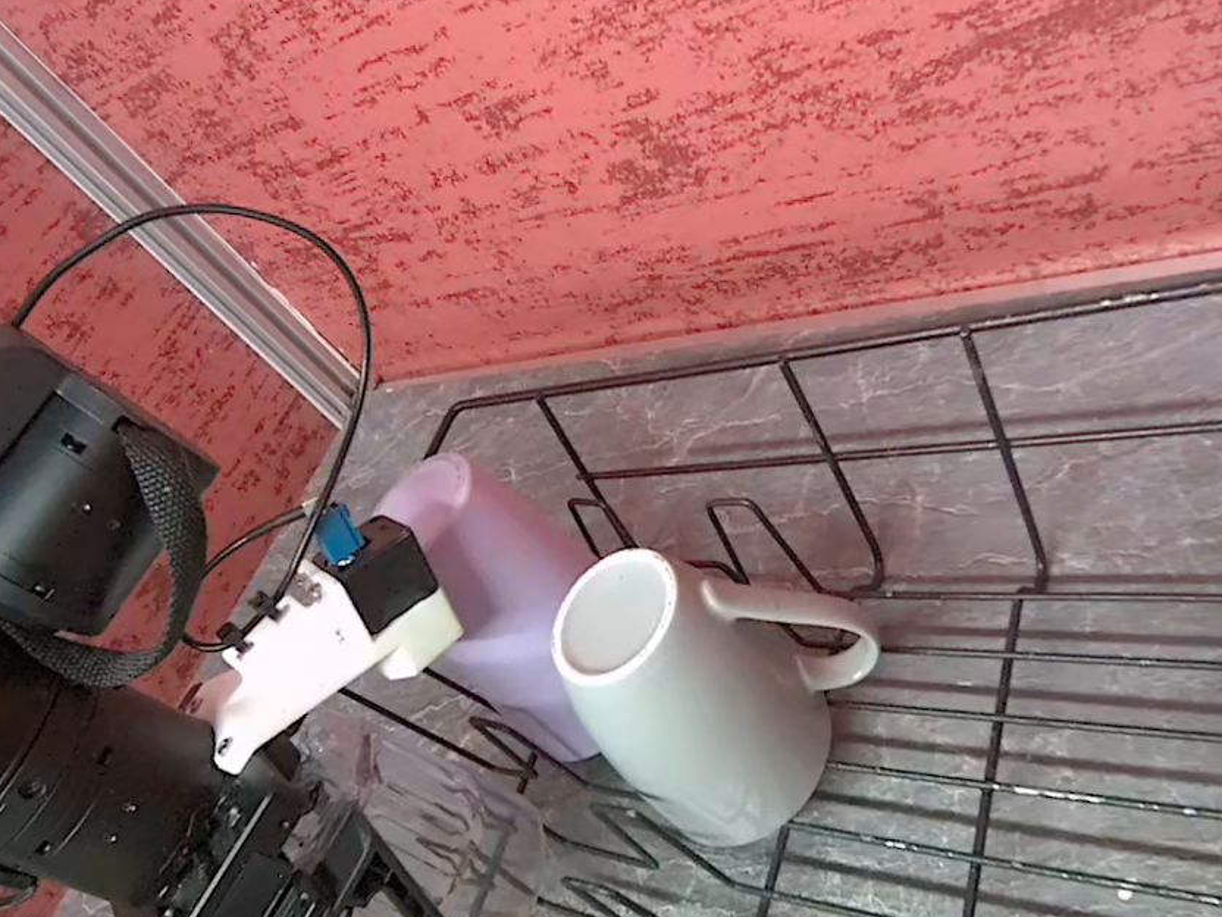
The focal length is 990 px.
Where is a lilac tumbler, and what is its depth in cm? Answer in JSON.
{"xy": [504, 557], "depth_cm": 40.2}
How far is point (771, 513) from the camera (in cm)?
52.8
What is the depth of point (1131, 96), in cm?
44.6
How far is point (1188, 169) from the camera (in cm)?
46.5
